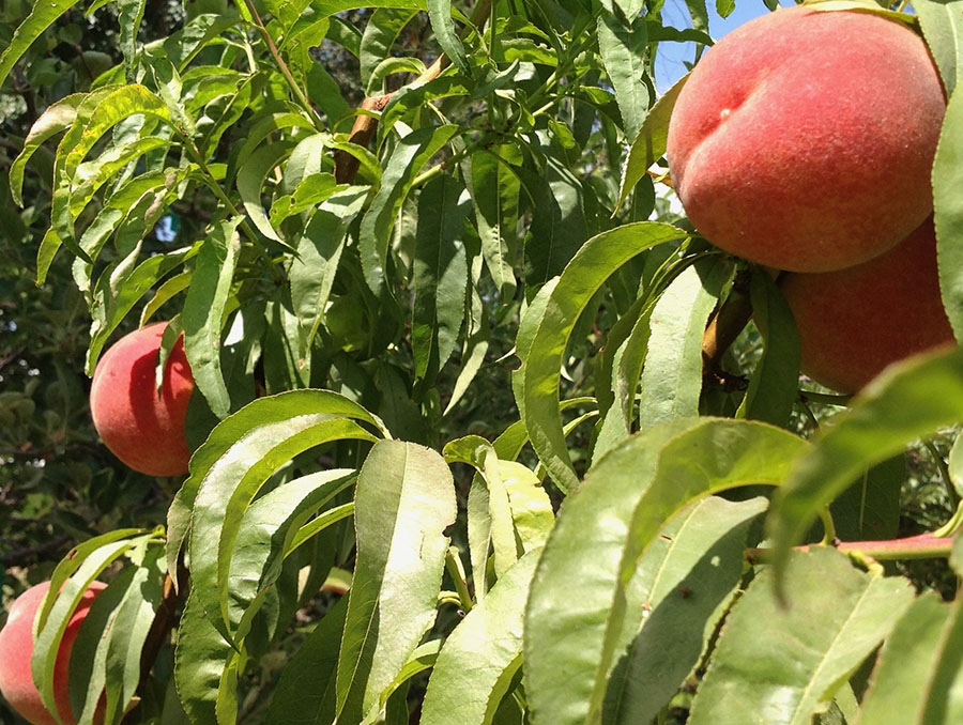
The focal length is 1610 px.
**Find the depth of the green leaf at column 560, row 328. Report lengths in inches.**
about 18.1 inches

**From the camera's point of view, is the spot at pixel column 690, row 294 more than 10 inches away? Return a boolean.**
true

**What distance is the spot at pixel column 803, row 143 from the camera at? Report lengths in inches.**
about 16.6 inches

**Compute the depth of the ripe peach at column 808, row 139 in camera coordinates. Report lengths in inches.**
about 16.6 inches

**How far from the ripe peach at column 808, row 139 is the twig at column 877, row 549? Report lengths in inches.**
about 4.4 inches

